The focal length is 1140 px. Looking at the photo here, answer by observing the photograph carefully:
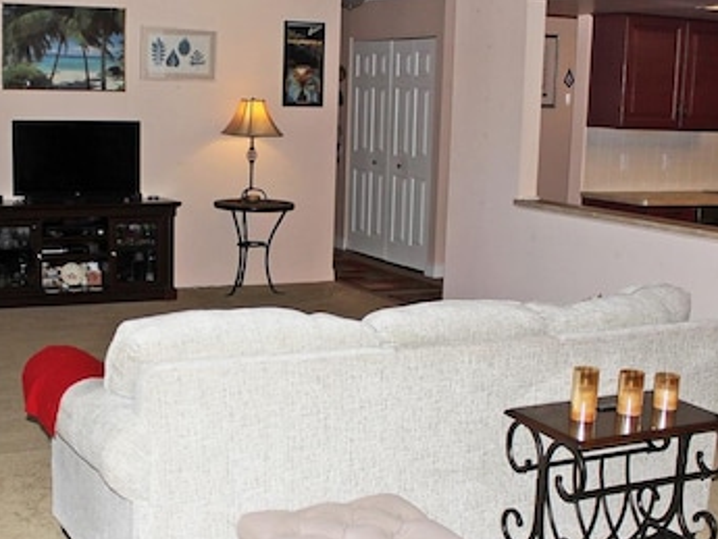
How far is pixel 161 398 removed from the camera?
2.99 meters

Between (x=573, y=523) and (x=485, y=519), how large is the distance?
34cm

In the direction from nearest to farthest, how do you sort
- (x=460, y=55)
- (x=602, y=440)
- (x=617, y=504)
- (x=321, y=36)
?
(x=602, y=440), (x=617, y=504), (x=460, y=55), (x=321, y=36)

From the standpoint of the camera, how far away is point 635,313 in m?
3.82

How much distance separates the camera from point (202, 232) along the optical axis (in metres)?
8.74

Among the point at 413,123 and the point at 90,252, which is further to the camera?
the point at 413,123

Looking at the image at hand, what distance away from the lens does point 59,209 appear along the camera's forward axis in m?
7.77

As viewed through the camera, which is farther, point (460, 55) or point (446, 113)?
point (446, 113)

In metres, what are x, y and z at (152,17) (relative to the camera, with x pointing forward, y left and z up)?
(8.27, 1.51, 1.84)

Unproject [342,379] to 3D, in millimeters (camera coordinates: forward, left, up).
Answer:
(3236, 48, -311)

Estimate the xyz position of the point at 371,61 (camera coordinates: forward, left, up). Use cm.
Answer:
(1058, -11, 192)

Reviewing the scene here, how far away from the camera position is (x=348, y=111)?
10.9 meters

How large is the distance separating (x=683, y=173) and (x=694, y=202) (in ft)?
3.05

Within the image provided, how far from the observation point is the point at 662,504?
4.00 meters

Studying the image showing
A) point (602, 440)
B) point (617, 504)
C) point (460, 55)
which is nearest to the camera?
point (602, 440)

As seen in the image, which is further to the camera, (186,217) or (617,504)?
(186,217)

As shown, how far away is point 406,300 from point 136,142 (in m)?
2.32

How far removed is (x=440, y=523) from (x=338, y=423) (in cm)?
46

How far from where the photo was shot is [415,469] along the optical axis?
342cm

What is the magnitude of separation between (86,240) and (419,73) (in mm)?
3400

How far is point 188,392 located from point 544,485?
1.13 meters

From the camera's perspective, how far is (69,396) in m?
3.44

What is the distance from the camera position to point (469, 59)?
747cm
